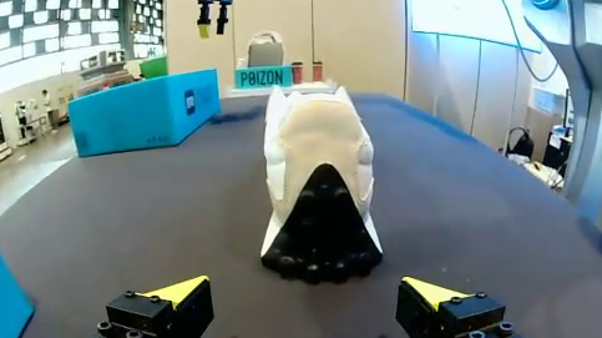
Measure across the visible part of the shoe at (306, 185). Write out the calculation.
Real size: about 6.9 cm
Edge pixels: (268, 186), (373, 184)
Size in pixels = sqrt((373 - 268)^2 + (186 - 184)^2) = 105 px
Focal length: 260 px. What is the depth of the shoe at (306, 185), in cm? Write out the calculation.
Distance from the camera = focal length * real size / size in pixels = 260 * 6.9 / 105 = 17.1 cm
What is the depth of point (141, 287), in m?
0.165
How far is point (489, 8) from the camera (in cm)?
124.3
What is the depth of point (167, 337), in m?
0.066
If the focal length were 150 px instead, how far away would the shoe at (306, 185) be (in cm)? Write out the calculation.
Distance from the camera = focal length * real size / size in pixels = 150 * 6.9 / 105 = 9.9 cm
